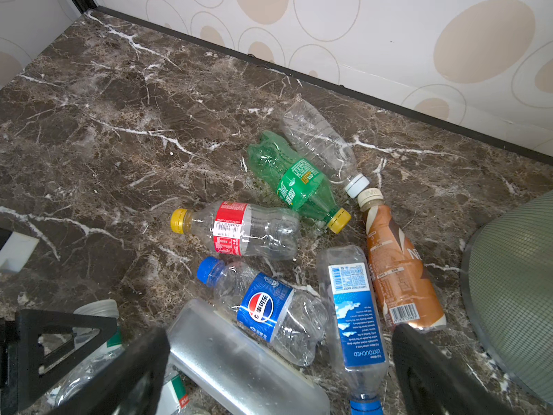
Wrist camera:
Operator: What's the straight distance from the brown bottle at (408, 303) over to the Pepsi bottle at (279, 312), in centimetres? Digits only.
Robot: 13.2
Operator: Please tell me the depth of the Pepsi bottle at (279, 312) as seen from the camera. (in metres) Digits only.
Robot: 0.235
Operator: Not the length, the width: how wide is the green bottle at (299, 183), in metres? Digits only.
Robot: 0.055
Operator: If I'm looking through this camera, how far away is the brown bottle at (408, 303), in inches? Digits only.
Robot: 9.3
